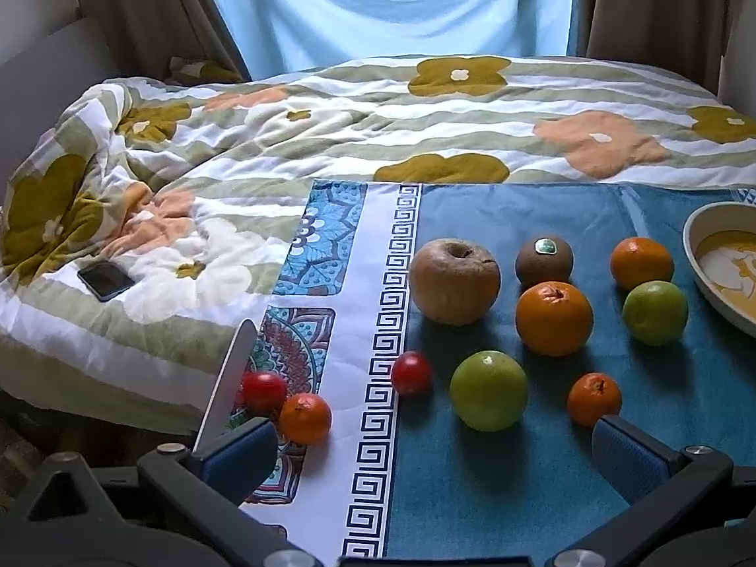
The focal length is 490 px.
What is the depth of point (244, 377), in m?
0.365
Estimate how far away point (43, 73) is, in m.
1.012
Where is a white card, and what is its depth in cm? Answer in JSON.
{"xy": [228, 379], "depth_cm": 35.5}
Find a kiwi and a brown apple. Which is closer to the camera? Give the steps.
Kiwi: pixel (543, 260), depth ≈ 42.3 cm
Brown apple: pixel (455, 280), depth ≈ 37.9 cm
Depths: 37.9 < 42.3
Closer to the camera: brown apple
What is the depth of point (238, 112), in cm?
115.5
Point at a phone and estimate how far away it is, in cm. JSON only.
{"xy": [104, 280], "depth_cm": 79.3}
